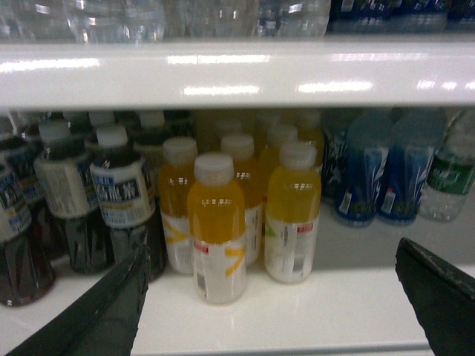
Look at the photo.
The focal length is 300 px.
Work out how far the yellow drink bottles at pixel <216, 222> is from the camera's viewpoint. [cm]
30.5

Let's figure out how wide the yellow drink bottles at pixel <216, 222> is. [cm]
6.0

